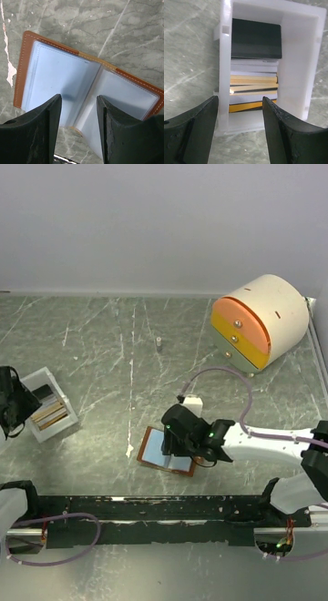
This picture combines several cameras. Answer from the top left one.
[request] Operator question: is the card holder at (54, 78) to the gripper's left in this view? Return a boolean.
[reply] True
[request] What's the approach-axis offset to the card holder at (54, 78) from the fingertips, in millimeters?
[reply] 17
